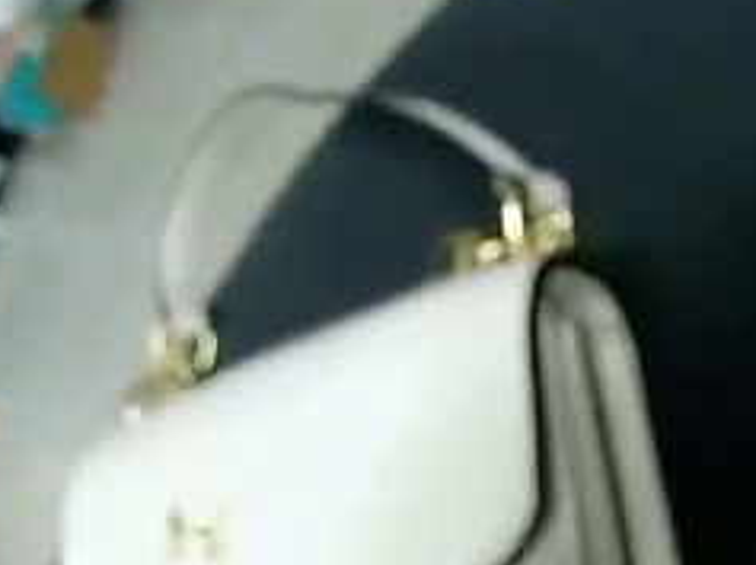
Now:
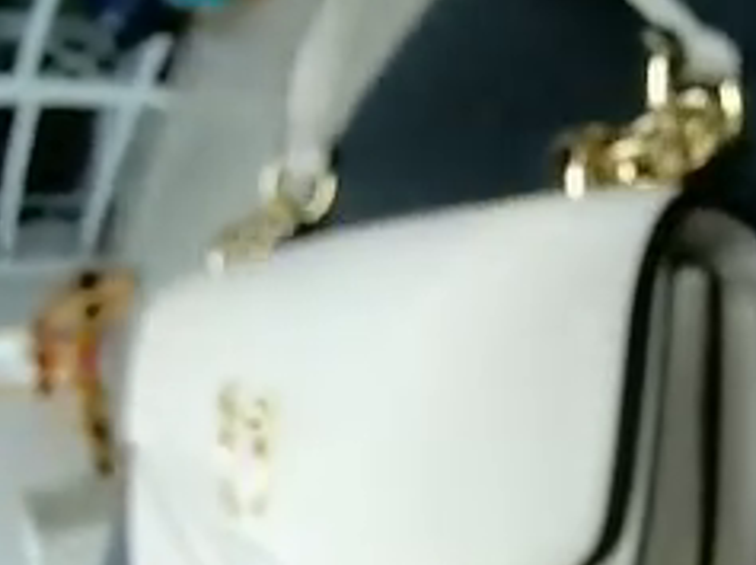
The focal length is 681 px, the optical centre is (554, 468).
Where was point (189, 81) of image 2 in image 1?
[19, 208]
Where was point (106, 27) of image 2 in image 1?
out of view
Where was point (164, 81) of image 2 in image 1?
out of view
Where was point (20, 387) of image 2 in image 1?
out of view
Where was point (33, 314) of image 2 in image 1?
out of view
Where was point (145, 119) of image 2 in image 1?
out of view
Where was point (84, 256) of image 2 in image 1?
out of view
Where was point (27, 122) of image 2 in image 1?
out of view
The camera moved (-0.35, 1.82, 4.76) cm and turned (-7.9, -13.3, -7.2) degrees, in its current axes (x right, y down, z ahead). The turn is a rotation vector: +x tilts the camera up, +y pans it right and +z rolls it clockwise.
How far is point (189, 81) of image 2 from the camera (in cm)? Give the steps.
In image 1: (19, 208)
Lens distortion: too large to triangulate
Estimated depth ~ 209.5 cm
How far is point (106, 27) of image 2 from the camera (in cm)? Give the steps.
In image 1: out of view, so can't triangulate
Estimated depth ~ 188.6 cm
